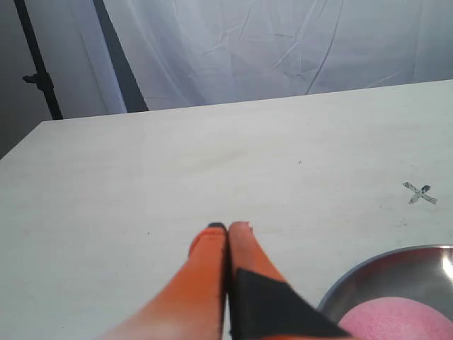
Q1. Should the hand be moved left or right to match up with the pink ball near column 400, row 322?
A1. right

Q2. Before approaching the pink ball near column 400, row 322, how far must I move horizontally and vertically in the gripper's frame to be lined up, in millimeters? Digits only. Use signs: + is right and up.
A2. 113, -113

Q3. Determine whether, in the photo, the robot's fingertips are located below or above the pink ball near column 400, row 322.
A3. above

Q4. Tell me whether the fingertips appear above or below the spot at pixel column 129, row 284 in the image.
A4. above

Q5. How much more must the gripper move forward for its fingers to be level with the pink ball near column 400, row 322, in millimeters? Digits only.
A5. 77

